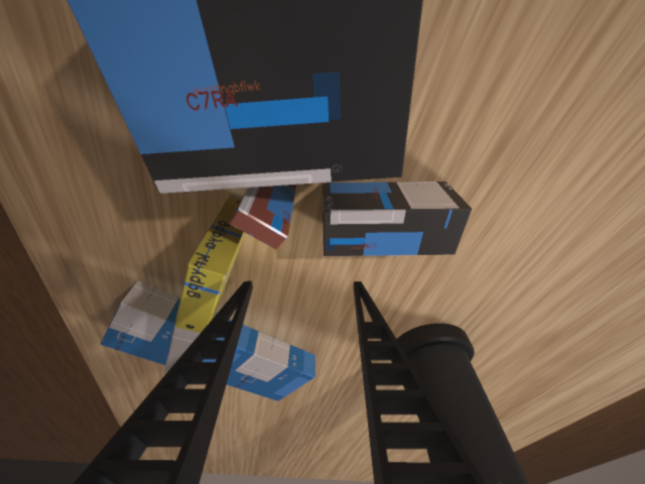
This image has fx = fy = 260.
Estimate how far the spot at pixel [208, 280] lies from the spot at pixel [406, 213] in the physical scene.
0.120 m
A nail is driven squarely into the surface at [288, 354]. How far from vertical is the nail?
90°
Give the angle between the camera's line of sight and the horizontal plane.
53°
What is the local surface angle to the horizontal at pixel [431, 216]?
1°
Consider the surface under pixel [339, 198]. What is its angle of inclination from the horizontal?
90°
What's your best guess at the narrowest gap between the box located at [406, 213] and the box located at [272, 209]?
0.019 m
